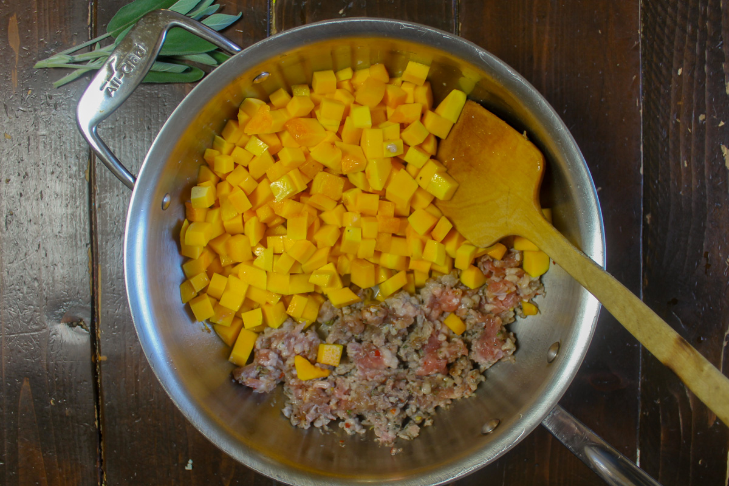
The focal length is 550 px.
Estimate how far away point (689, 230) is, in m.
0.425
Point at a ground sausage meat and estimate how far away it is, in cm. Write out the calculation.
Pixel: (394, 353)
Edge pixels: (254, 390), (543, 291)
Span in the image = √((543 − 254)² + (390 − 291)²) = 305 px
Physical span ≈ 22.3 cm
Distance = focal length × physical span ÷ span in the image = 550 × 22.3 ÷ 305 = 40.2 cm
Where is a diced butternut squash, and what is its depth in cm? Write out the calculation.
Pixel: (325, 206)
Edge pixels: (182, 285), (465, 98)
Span in the image = √((465 − 182)² + (285 − 98)²) = 339 px
Physical span ≈ 23.9 cm
Distance = focal length × physical span ÷ span in the image = 550 × 23.9 ÷ 339 = 38.8 cm
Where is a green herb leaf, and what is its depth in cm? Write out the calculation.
Pixel: (175, 76)
Edge pixels: (144, 78), (204, 73)
Span in the image = √((204 − 144)² + (78 − 73)²) = 60 px
Physical span ≈ 4.5 cm
Distance = focal length × physical span ÷ span in the image = 550 × 4.5 ÷ 60 = 41.2 cm
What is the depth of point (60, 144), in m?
0.428
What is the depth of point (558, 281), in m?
0.389
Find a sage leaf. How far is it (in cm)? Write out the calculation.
Pixel: (193, 41)
Edge pixels: (160, 54), (242, 14)
Span in the image = √((242 − 160)² + (54 − 14)²) = 91 px
Physical span ≈ 6.8 cm
Distance = focal length × physical span ÷ span in the image = 550 × 6.8 ÷ 91 = 41.1 cm
